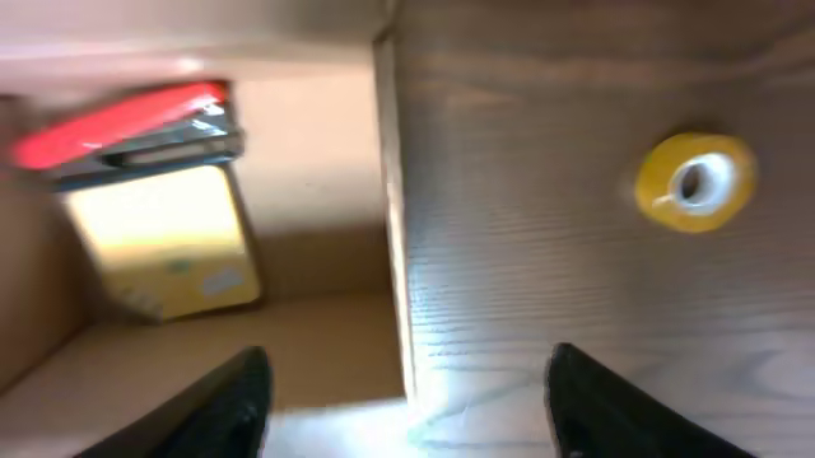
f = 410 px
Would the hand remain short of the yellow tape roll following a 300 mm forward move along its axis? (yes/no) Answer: No
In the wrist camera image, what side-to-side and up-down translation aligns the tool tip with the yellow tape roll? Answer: 174 mm to the right / 0 mm up
